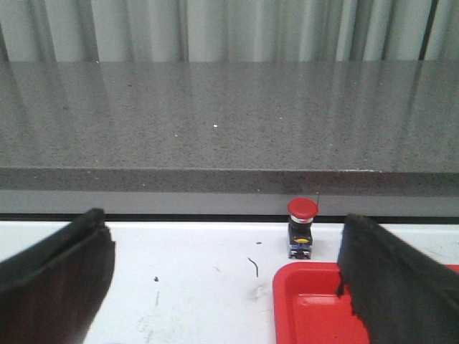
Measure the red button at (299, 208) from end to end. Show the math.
Real size ~ 3.8 cm
Opposite edges: (287, 208), (318, 208)
Apparent size = 318 - 287 = 31 px
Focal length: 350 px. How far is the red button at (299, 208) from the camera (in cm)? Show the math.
Depth = focal length * real size / apparent size = 350 * 3.8 / 31 = 42.9 cm
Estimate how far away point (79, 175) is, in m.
0.517
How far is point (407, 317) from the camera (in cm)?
7.7
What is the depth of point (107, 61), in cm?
109.7
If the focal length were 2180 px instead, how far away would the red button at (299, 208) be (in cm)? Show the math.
Depth = focal length * real size / apparent size = 2180 * 3.8 / 31 = 267.2 cm
